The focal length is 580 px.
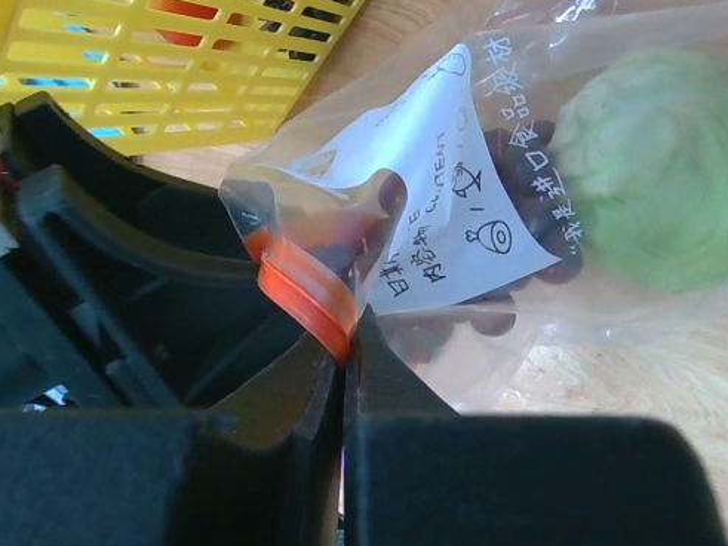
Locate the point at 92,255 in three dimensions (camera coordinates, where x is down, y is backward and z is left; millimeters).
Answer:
(-5, -150, 70)

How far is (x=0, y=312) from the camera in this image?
156mm

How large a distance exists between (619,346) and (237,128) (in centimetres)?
26.6

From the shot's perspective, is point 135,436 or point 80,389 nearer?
point 135,436

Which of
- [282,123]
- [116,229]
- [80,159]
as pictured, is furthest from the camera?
[282,123]

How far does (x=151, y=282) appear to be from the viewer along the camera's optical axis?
16.5 centimetres

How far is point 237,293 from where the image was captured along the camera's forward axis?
7.33 inches

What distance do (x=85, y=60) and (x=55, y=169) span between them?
0.137 m

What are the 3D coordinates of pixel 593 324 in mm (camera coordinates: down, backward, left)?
(27, -301, -120)

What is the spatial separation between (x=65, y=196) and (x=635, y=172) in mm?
202

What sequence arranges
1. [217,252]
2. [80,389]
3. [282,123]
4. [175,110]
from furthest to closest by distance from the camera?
[282,123] → [175,110] → [217,252] → [80,389]

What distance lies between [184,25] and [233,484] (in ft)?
0.902

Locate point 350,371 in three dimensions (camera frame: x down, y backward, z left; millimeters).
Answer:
(17, -101, 2)

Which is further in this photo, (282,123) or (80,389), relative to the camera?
(282,123)

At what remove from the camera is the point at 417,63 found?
34.5 centimetres

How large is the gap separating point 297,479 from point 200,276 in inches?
4.84

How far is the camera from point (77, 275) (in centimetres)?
14.4

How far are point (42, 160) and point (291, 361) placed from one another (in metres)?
0.149

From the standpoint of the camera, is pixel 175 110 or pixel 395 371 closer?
pixel 395 371

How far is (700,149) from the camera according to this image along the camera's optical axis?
226 millimetres

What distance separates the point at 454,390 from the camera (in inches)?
13.92

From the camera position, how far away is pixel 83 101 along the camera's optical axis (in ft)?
0.884

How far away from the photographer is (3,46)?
0.686 feet
